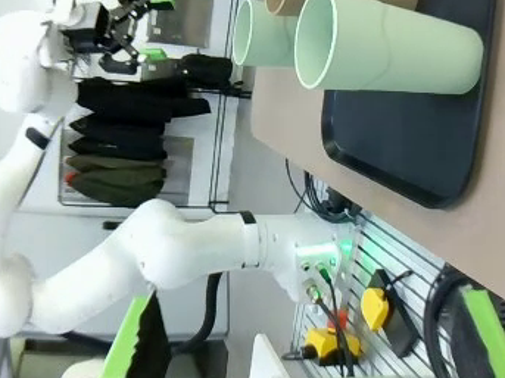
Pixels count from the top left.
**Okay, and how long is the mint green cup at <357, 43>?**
about 0.173 m

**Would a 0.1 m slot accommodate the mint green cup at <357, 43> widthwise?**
yes

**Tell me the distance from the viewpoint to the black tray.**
about 0.595 m

